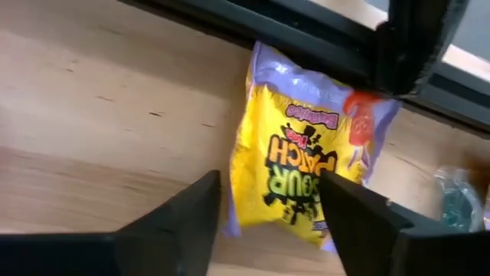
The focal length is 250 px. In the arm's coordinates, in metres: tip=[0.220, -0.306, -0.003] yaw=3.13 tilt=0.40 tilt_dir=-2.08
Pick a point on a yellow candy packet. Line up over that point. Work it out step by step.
Yellow candy packet: at (298, 154)
Where the gripper would land: (273, 180)
Offset right in the picture ≈ 0.007 m
Offset up in the picture ≈ 0.012 m
Picture right, in the arm's axes = (cos(yaw), sin(yaw)) = (cos(3.13), sin(3.13)) = (-1.000, 0.012)
Picture up, in the arm's axes = (-sin(yaw), cos(yaw)) = (-0.012, -1.000)
Move = offset right * picture right + offset up * picture up = 0.007 * (-1.000, 0.012) + 0.012 * (-0.012, -1.000) = (-0.007, -0.012) m
Goal = tip + move = (0.220, -0.306) + (-0.007, -0.012) = (0.213, -0.318) m
Length of the move = sqrt((-0.007)^2 + (-0.012)^2) = 0.014 m
Lined up to begin with (within 0.02 m)? 0.014 < 0.02, so yes
